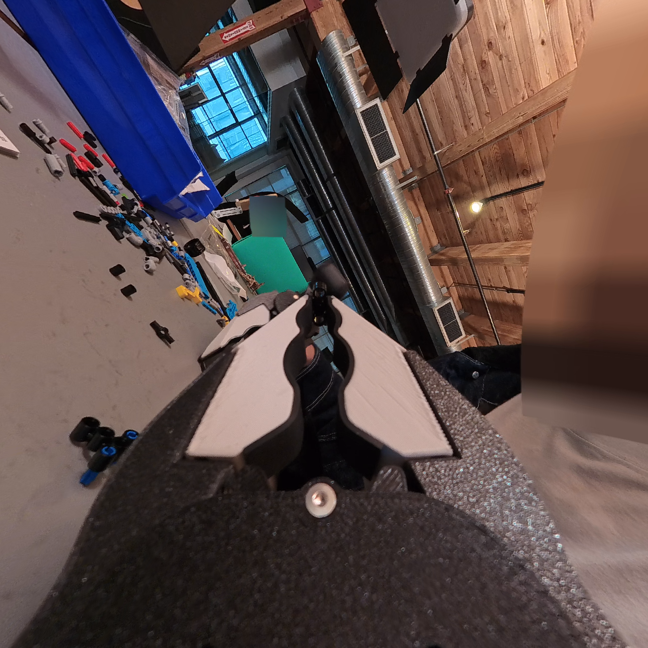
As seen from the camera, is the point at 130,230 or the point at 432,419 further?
the point at 130,230

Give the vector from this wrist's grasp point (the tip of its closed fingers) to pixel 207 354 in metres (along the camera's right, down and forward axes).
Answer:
(-0.123, 0.047, 0.134)

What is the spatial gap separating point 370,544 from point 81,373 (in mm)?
167

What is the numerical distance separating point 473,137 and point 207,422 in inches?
135.49

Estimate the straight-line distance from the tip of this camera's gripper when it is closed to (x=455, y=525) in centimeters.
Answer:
11.8

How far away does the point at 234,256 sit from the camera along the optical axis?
3.972 feet

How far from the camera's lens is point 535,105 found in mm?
1991

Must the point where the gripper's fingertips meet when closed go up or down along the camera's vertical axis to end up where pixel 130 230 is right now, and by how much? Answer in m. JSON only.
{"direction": "up", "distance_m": 0.089}

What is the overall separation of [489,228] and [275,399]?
13.780 feet

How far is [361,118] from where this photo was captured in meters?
3.184

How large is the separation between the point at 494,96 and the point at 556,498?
358.6 cm

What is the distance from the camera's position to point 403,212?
11.957 ft

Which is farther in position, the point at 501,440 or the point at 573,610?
the point at 501,440

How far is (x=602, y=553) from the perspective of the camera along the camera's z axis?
194 mm

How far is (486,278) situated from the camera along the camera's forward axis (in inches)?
152.74

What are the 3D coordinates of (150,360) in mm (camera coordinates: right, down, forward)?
(-132, 28, 206)

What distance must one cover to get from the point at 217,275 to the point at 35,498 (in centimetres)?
58.5

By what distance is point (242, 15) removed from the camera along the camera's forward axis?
4491mm

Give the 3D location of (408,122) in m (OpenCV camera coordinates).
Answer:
(1.138, -2.714, 3.659)

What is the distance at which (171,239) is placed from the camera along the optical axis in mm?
419

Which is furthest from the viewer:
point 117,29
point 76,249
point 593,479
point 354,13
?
point 354,13

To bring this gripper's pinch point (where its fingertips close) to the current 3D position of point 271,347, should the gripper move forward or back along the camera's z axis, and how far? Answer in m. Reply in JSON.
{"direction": "back", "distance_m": 0.056}

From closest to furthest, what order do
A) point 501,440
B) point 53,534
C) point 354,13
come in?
point 501,440 → point 53,534 → point 354,13

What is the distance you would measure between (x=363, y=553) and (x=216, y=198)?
0.663 meters

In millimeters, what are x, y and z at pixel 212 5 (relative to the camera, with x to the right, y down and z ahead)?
(-151, -432, 369)

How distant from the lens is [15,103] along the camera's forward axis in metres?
0.224
